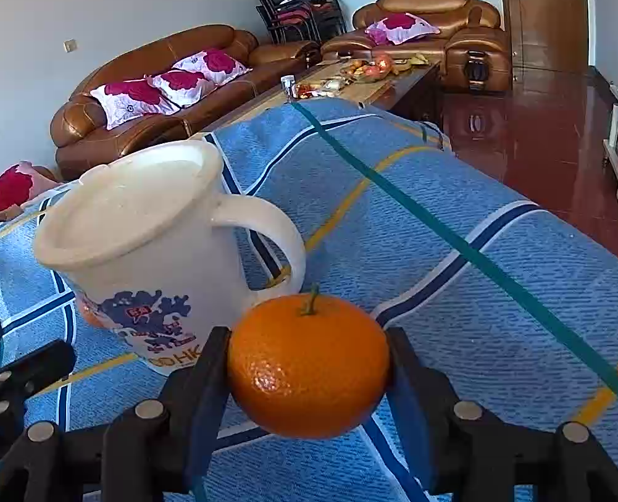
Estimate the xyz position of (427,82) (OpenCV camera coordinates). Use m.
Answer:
(0.600, -0.844, 1.711)

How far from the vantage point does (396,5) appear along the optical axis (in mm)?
2856

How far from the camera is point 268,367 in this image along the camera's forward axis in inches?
3.67

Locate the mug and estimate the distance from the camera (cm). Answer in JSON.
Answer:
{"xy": [154, 265], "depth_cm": 13.7}

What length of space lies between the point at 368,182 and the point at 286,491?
0.158 m

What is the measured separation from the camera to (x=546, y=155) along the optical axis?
1783mm

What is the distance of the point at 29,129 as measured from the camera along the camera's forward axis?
1.958 meters

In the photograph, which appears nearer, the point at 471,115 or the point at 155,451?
the point at 155,451

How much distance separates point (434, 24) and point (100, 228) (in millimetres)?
3346

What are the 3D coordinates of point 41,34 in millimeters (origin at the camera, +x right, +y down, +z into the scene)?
(-1861, -1482, 1816)

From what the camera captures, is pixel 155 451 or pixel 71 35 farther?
pixel 71 35

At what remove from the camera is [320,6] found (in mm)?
3188

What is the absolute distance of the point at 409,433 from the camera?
8.1 centimetres

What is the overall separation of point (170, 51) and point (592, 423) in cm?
316.6

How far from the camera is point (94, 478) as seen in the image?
0.205ft

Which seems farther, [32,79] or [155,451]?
[32,79]

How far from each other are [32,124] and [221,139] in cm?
257.4

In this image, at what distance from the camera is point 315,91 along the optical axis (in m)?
1.604
